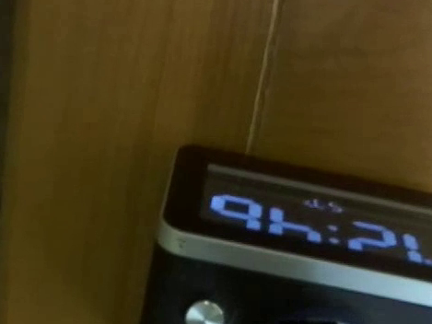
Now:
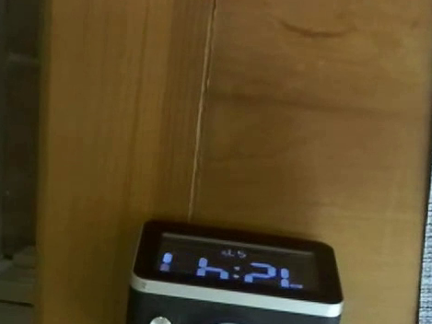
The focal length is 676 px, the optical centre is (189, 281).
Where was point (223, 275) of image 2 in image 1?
[312, 237]
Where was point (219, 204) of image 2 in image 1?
[297, 129]
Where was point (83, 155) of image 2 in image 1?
[85, 33]
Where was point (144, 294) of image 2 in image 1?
[179, 258]
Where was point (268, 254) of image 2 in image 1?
[379, 211]
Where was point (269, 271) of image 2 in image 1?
[385, 237]
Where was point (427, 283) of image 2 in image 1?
out of view
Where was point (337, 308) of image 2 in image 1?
out of view
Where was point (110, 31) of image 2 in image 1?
out of view
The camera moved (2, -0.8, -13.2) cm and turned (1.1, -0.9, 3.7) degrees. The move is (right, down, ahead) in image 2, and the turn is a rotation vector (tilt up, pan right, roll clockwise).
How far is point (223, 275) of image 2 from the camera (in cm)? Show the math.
Match in image 1: (312, 237)
Lens distortion: small
Without the rotation = (312, 237) rotated by (-1.1, 0.9, -3.7) degrees = (320, 242)
Parallax in x = 320 - 223 = 97 px
Pixels from centre = 320 - 189 = 131 px
Depth = (focal length * move right - pixels from centre * move ahead) / parallax = (676 * 2 - 131 * (-13.2)) / 97 = (1352 - (-1729.2)) / 97 = 3081.2 / 97 = 31.8 cm
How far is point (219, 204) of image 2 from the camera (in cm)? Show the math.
Match in image 1: (297, 129)
Lens distortion: small
Without the rotation = (297, 129) rotated by (-1.1, 0.9, -3.7) degrees = (298, 135)
Parallax in x = 298 - 219 = 79 px
Pixels from centre = 298 - 189 = 109 px
Depth = (focal length * move right - pixels from centre * move ahead) / parallax = (676 * 2 - 109 * (-13.2)) / 79 = (1352 - (-1438.8)) / 79 = 2790.8 / 79 = 35.3 cm
